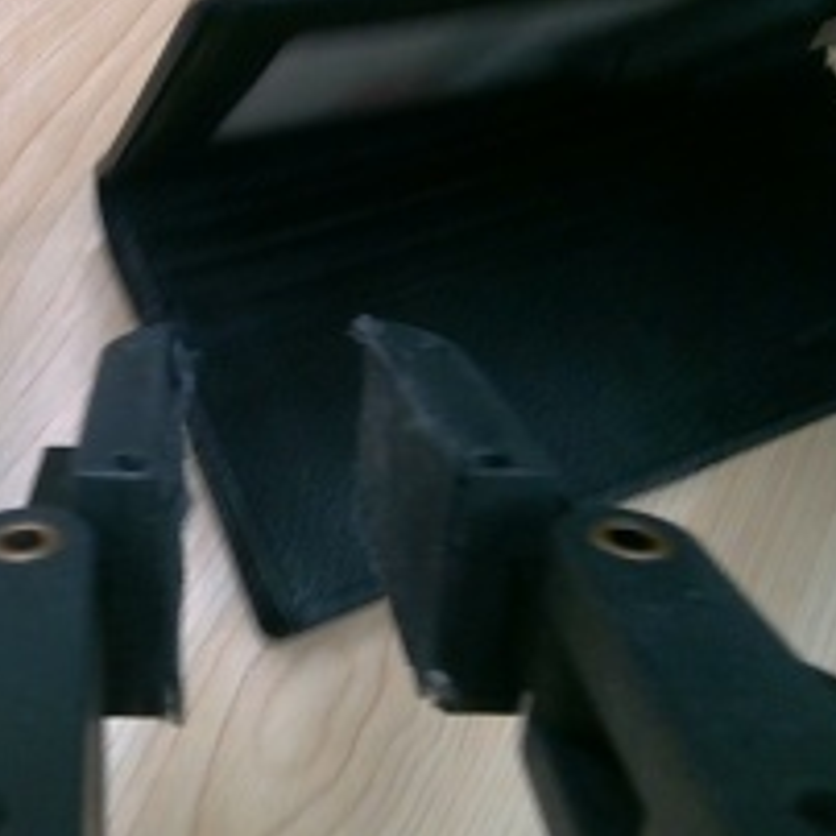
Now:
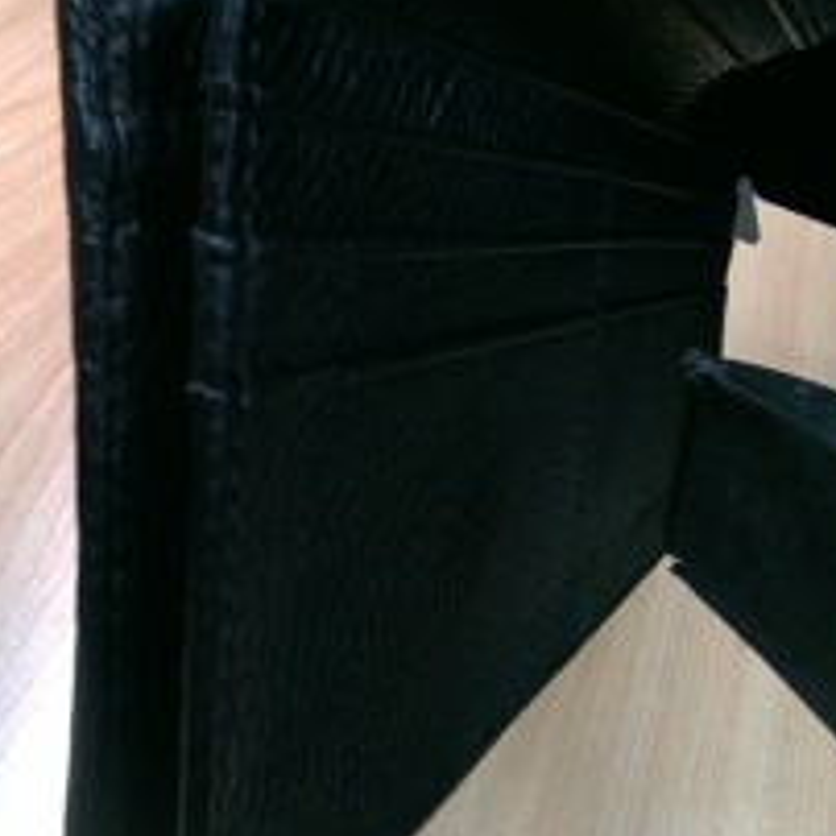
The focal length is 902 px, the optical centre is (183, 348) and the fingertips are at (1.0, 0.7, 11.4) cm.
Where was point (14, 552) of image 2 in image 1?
[28, 275]
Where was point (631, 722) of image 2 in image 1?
[834, 543]
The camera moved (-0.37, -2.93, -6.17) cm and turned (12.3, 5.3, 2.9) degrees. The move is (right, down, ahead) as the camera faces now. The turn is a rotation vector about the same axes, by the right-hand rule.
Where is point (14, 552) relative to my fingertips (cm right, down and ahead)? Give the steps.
In image 1: (28, 275)
Lens distortion: small
Without the rotation = (28, 275) rotated by (-12.3, -5.3, -2.9) degrees = (-60, 480)
Disparity in x = -60 - 14 = -74 px
Pixels from centre = -60 - 183 = -243 px
Depth = (focal length · move right - pixels from centre · move ahead) / disparity = (902 · (-0.37) - (-243) · (-6.17)) / (-74) = (-333.74 - 1499.31) / (-74) = -1833.05 / (-74) = 24.8 cm
Right of the camera = (x - centre x) · depth / focal length = (14 - 183) · 24.8 / 902 = -4.6 cm
Down from the camera = (y - centre y) · depth / focal length = (552 - 348) · 24.8 / 902 = 5.6 cm
Offset = (right, down, depth) - fingertips = (-4.6, 5.6, 24.8) - (1.0, 0.7, 11.4) = (-5.6, 4.9, 13.4) cm
If I closed now, would that point be between the fingertips? no
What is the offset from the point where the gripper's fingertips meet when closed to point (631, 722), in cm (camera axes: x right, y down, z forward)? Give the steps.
In image 1: (834, 543)
Lens distortion: small
Without the rotation = (834, 543) rotated by (-12.3, -5.3, -2.9) degrees = (766, 707)
Disparity in x = 766 - 631 = 135 px
Pixels from centre = 766 - 183 = 583 px
Depth = (focal length · move right - pixels from centre · move ahead) / disparity = (902 · (-0.37) - 583 · (-6.17)) / 135 = (-333.74 - (-3597.11)) / 135 = 3263.37 / 135 = 24.2 cm
Right of the camera ≈ 12.2 cm
Down from the camera ≈ 10.1 cm
Offset = (right, down, depth) - fingertips = (12.2, 10.1, 24.2) - (1.0, 0.7, 11.4) = (11.2, 9.4, 12.8) cm
If I closed now, would that point be between the fingertips? no
